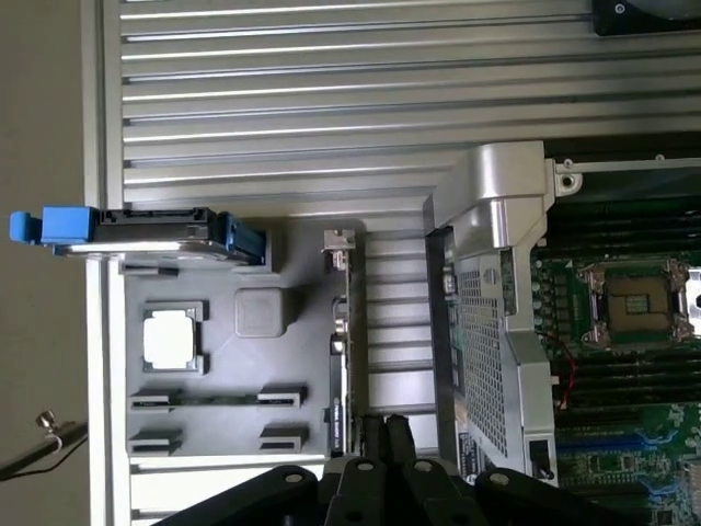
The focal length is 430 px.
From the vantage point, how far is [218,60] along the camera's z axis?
0.409 m

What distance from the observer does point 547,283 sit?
0.375 meters

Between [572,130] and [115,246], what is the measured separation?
397 mm

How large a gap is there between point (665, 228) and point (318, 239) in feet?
1.008

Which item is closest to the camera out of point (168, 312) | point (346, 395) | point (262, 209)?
point (346, 395)

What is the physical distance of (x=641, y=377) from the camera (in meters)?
0.368

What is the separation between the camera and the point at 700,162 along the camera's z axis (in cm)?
23.0

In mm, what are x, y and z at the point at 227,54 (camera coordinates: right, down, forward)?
(-117, -204, 409)

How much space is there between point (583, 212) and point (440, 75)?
182 millimetres

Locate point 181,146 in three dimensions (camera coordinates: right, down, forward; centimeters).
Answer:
(-15.8, -11.5, 40.4)

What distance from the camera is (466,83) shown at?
407 mm

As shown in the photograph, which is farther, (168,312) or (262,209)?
(262,209)

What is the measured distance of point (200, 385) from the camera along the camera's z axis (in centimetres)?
38.3

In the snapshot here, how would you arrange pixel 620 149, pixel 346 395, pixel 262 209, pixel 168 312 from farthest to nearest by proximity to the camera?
pixel 262 209 → pixel 168 312 → pixel 346 395 → pixel 620 149

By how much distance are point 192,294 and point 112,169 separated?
143 millimetres

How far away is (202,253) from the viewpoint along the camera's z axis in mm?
263

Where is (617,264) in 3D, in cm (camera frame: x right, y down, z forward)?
(23.5, -0.3, 37.5)

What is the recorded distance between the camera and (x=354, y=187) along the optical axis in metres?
0.401

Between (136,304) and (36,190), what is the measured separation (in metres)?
1.251

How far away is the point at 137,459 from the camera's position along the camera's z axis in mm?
390

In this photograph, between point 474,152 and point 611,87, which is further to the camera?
point 611,87

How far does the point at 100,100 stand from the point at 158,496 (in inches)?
14.78

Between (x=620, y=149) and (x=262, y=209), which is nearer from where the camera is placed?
(x=620, y=149)
